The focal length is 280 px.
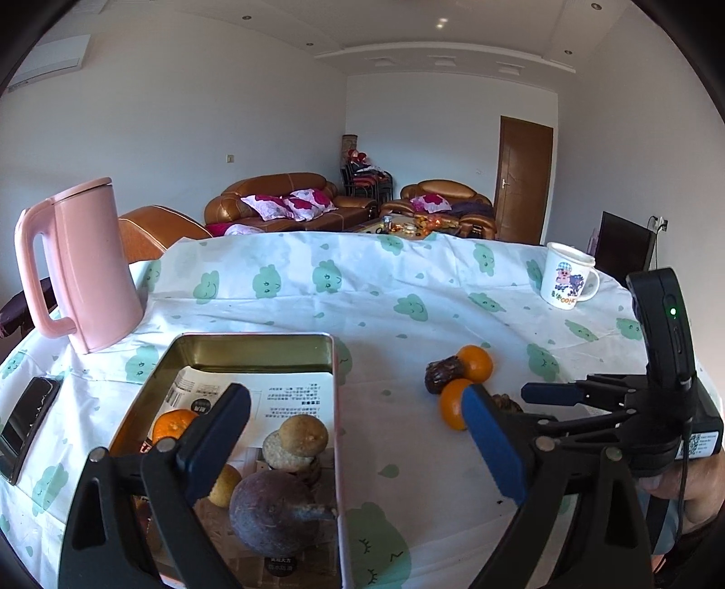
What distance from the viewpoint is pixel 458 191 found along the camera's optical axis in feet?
11.481

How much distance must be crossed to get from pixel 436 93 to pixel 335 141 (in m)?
1.858

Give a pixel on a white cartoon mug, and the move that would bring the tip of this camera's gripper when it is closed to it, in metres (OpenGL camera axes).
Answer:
[566, 282], offset (0.351, 0.081, -0.230)

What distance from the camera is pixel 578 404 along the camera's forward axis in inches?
7.82

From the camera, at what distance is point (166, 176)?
181.8 centimetres

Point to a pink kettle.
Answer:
[87,267]

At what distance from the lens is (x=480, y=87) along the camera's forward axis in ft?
9.539

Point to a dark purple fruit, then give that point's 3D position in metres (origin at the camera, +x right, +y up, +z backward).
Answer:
[272, 510], at (-0.038, -0.091, -0.098)

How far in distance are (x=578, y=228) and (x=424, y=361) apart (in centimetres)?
372.1

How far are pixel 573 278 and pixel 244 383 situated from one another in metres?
0.491

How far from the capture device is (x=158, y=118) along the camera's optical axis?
147.8cm

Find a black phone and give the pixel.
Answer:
[27,421]

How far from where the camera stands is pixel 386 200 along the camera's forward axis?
4.108m

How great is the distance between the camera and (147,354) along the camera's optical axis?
244 millimetres

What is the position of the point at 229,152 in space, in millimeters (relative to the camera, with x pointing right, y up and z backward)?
(-1310, 1659, -2352)

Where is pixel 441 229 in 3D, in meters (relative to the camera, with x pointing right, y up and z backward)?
(0.713, 0.663, -2.137)

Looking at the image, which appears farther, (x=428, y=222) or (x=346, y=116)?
(x=346, y=116)

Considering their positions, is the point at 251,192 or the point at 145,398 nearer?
the point at 145,398

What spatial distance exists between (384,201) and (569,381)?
4.227 meters

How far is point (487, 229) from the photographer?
3.047 m

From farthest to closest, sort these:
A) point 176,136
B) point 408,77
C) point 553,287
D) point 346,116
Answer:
point 346,116 → point 408,77 → point 176,136 → point 553,287
